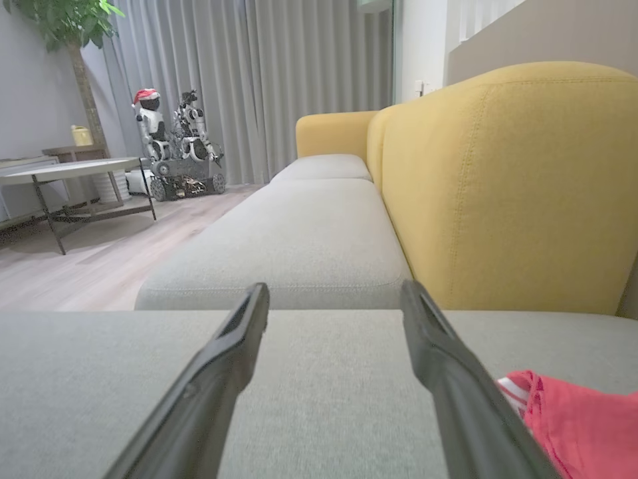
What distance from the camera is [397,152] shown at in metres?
1.02

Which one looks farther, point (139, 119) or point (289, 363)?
point (139, 119)

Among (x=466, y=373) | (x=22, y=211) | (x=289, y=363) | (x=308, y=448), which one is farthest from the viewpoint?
(x=22, y=211)

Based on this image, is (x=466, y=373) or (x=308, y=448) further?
(x=308, y=448)

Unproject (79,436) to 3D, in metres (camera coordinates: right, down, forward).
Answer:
(-0.196, 0.161, 0.256)

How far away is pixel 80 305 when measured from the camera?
1.29 meters

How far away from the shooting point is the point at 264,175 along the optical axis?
151.21 inches

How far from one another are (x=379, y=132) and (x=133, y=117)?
3224 mm

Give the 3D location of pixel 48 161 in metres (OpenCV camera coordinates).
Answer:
(-1.989, -0.569, 2.479)

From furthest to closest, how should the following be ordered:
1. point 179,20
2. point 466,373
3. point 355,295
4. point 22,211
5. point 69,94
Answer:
1. point 179,20
2. point 69,94
3. point 22,211
4. point 355,295
5. point 466,373

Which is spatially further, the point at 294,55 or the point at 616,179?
the point at 294,55

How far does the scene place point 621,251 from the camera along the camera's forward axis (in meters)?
0.46

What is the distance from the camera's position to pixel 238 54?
3.48 m

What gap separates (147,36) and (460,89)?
13.112 feet

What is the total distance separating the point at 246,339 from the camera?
3.40 inches

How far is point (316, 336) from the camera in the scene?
0.37 metres

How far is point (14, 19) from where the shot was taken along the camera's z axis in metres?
2.56

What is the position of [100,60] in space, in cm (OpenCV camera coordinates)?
(-223.1, -182.4, 348.8)

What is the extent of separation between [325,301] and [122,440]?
0.38 meters

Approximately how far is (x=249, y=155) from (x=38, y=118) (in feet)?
6.01

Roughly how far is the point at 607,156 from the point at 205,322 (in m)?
0.58

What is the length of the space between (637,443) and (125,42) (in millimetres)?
4551

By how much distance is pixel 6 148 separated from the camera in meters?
2.45
